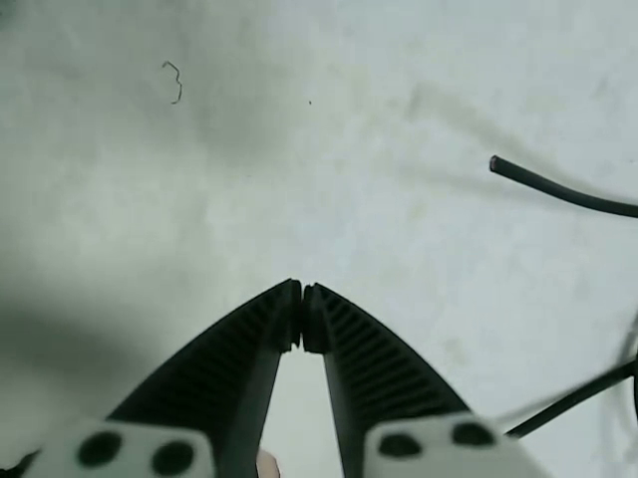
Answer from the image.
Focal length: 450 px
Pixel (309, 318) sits 12.1 cm from the camera.
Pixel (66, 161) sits 16.8 cm from the camera.
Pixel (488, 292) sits 18.8 cm from the camera.
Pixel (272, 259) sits 18.2 cm from the camera.
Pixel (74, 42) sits 15.6 cm from the camera.
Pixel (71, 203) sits 17.3 cm from the camera.
